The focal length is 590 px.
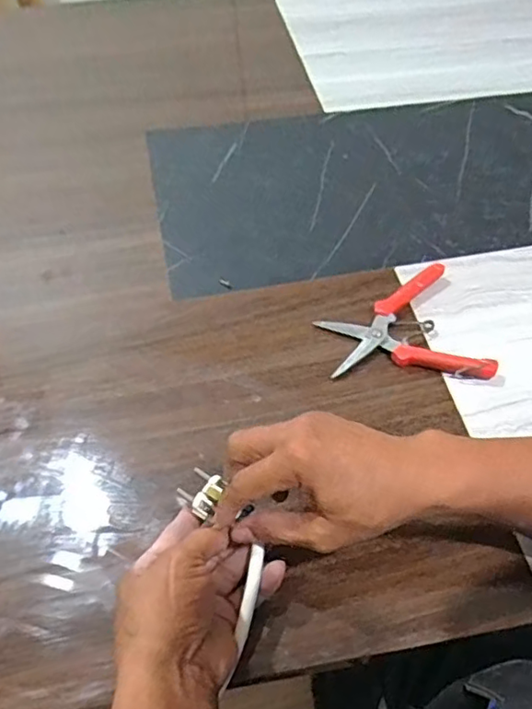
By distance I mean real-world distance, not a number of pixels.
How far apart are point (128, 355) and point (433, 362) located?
0.916 feet

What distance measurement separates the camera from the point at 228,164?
76.4 cm

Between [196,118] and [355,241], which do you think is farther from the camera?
[196,118]

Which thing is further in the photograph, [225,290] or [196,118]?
[196,118]

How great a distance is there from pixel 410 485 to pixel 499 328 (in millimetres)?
269

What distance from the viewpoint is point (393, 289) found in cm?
60.9

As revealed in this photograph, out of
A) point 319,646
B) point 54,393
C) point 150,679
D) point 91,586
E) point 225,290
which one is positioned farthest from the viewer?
point 225,290

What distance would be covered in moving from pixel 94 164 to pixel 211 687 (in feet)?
2.082

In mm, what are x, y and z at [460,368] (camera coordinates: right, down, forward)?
(178, 15, 523)

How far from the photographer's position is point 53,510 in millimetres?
474

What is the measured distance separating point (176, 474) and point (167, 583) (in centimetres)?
15.5

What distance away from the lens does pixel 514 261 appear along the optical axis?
0.625m

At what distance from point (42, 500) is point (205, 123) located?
557 millimetres

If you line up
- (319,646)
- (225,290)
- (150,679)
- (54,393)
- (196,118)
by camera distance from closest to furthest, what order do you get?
(150,679)
(319,646)
(54,393)
(225,290)
(196,118)

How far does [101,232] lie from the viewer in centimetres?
69.5

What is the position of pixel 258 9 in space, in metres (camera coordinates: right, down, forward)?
(-0.001, -0.518, 1.020)

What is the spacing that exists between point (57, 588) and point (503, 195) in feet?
2.008

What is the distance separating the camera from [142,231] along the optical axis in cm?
69.0

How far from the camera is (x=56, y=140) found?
81.6 cm

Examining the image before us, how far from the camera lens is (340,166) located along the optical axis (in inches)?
29.42

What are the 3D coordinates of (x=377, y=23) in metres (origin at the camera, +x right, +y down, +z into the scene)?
(0.181, -0.499, 0.986)

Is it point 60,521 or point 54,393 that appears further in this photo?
point 54,393

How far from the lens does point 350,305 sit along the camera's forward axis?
1.963 ft
